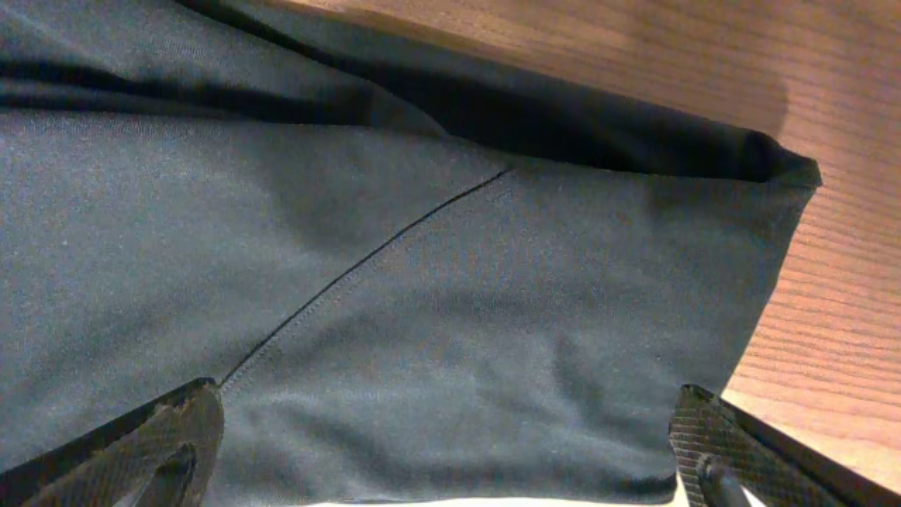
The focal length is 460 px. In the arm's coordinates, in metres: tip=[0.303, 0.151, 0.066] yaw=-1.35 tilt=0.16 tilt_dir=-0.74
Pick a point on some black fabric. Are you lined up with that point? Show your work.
Black fabric: at (421, 282)
Going straight down, the gripper lands at: (420, 282)
Error right in the picture ≈ 0.001 m
Error up in the picture ≈ 0.000 m
Picture right, in the arm's axes = (cos(yaw), sin(yaw)) = (cos(-1.35), sin(-1.35)) = (0.219, -0.976)
Picture up, in the arm's axes = (-sin(yaw), cos(yaw)) = (0.976, 0.219)
Move = error right × picture right + error up × picture up = 0.001 × (0.219, -0.976) + 0.000 × (0.976, 0.219) = (0.000, -0.001) m
New position = tip + move = (0.303, 0.151) + (0.000, -0.001) = (0.303, 0.150) m
Length of the move = √(0.000² + (-0.001)²) = 0.001 m
Lined up (within 0.02 m)? 0.001 < 0.02, so yes
